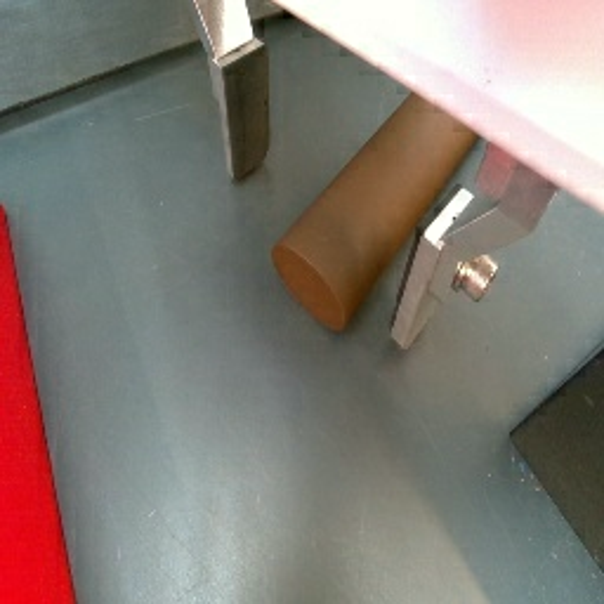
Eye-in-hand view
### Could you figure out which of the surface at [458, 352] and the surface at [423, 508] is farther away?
The surface at [458, 352]

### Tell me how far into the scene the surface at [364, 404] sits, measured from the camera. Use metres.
0.126 m

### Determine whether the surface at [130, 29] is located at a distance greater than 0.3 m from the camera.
No

